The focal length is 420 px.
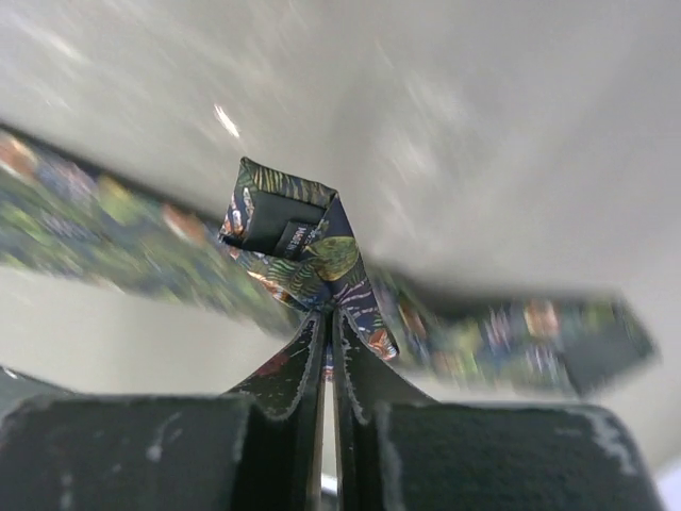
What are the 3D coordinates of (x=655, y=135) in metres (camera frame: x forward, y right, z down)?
(0.202, 0.155, -0.060)

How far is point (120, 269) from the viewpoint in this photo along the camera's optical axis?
9.93 inches

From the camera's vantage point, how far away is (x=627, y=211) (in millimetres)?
222

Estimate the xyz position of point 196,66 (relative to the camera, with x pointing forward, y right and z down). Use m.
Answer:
(0.194, -0.068, -0.090)

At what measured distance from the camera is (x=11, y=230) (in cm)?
24.2

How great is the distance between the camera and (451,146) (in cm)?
20.9

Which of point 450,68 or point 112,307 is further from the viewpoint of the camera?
point 112,307

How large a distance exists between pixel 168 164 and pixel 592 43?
21.1 centimetres

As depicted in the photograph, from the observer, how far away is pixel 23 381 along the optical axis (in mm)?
303

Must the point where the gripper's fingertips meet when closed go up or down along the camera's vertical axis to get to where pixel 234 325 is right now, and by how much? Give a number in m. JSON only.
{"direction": "down", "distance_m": 0.023}

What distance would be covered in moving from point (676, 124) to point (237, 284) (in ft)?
0.803

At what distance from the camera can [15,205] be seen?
9.20 inches

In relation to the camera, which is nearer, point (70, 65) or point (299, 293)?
point (299, 293)

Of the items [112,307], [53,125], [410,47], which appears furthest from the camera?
[112,307]

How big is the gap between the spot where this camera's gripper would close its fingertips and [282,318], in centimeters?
12.2

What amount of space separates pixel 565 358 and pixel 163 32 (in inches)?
11.68

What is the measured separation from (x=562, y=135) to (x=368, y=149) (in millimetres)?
96

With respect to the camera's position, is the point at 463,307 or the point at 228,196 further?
the point at 463,307

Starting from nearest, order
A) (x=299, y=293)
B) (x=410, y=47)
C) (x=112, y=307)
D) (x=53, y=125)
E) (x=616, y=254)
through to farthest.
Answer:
(x=299, y=293), (x=410, y=47), (x=53, y=125), (x=616, y=254), (x=112, y=307)

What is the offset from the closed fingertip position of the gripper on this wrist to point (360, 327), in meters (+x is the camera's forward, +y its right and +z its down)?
(0.001, 0.011, 0.004)

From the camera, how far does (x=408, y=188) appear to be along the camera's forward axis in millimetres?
221

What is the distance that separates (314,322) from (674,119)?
0.202m

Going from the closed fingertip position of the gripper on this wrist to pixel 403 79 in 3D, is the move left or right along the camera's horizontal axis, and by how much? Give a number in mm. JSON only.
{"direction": "right", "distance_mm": 33}

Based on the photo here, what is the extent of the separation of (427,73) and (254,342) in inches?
7.50

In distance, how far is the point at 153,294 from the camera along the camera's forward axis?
260 millimetres

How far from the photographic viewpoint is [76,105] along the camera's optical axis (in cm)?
20.5

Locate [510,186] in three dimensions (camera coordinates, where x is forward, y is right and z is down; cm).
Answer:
(21.8, 8.9, -3.8)
